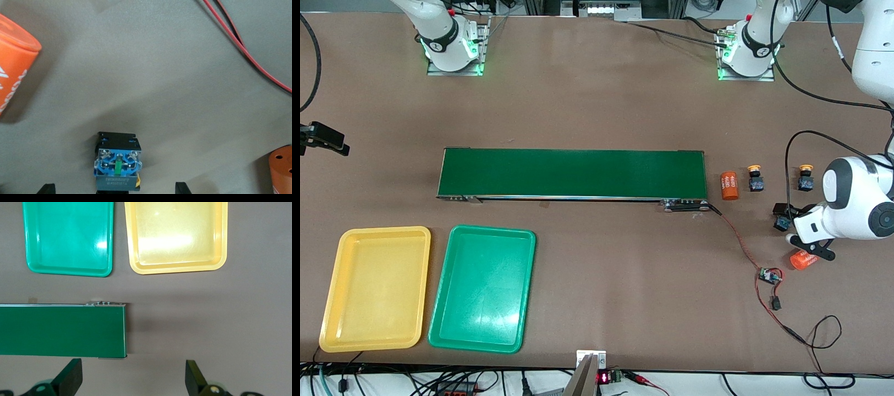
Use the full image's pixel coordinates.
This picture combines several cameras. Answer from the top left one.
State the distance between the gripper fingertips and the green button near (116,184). 0.5 centimetres
